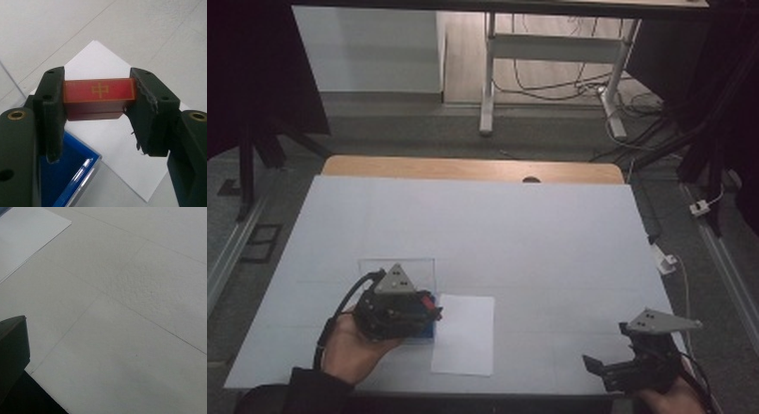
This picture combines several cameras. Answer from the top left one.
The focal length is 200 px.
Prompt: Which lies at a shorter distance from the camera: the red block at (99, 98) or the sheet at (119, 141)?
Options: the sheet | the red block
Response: the red block

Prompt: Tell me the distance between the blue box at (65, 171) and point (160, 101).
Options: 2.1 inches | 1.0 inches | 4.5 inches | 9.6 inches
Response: 4.5 inches

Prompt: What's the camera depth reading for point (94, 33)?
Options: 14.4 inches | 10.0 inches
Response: 10.0 inches

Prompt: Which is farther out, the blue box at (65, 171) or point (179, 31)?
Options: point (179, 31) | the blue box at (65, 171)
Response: point (179, 31)

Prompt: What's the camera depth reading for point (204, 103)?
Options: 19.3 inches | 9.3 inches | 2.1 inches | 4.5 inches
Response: 9.3 inches

